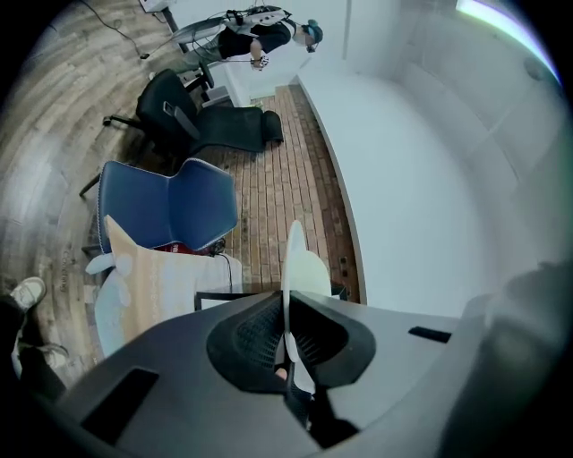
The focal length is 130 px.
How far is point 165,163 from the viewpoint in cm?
95.0

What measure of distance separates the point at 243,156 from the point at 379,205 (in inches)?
41.21

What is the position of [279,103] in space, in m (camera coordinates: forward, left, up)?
(1.230, 0.067, 1.420)

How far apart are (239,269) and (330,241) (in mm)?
566

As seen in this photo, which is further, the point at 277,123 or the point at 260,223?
the point at 277,123

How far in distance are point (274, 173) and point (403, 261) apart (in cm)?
97.5

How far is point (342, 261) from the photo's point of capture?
735mm

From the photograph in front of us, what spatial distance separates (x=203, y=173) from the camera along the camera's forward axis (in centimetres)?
60.0

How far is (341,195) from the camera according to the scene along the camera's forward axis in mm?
845

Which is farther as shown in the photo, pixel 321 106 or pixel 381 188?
pixel 321 106

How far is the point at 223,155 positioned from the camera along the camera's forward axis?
1064 millimetres

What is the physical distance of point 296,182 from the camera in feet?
2.979

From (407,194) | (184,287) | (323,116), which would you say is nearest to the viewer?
(184,287)

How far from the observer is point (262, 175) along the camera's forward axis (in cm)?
95.1

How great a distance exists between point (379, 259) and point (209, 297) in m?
0.741

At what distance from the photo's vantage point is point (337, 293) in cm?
32.8

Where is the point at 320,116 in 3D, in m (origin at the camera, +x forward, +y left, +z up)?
(0.893, -0.284, 0.888)

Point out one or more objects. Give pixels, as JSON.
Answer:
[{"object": "plate", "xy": [300, 269]}]
